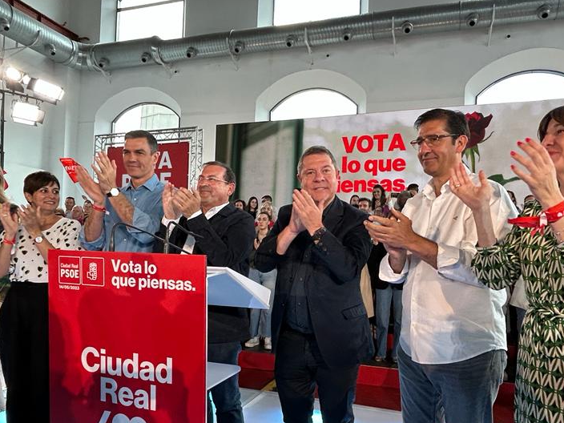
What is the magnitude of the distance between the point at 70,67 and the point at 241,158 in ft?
15.4

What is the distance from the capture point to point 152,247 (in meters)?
2.20

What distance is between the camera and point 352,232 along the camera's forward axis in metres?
1.79

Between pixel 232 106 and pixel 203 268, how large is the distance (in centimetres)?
763

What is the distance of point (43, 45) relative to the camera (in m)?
8.18

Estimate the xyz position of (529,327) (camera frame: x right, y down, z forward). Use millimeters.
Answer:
(658, 309, 1221)

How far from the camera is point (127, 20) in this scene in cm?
976

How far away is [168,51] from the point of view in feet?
27.0

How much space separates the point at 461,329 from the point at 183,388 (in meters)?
0.90

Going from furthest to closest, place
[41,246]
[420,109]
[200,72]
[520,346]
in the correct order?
[200,72]
[420,109]
[41,246]
[520,346]

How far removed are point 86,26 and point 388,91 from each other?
6299 mm

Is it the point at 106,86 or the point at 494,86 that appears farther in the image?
the point at 106,86

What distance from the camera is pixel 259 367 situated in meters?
4.42

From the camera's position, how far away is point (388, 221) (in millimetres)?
1525

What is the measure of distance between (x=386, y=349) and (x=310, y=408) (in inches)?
113

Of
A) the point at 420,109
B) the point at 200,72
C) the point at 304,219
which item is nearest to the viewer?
the point at 304,219

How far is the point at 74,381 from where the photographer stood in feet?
4.02

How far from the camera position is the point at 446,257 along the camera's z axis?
4.78 feet

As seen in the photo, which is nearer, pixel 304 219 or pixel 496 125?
pixel 304 219

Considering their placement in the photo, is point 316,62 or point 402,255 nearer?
point 402,255

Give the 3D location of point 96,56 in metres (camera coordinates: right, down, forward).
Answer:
(-3.34, -2.78, 8.73)

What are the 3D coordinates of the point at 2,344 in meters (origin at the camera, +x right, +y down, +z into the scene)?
(-1.31, 0.62, 2.20)

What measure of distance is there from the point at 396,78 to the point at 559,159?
21.5 feet
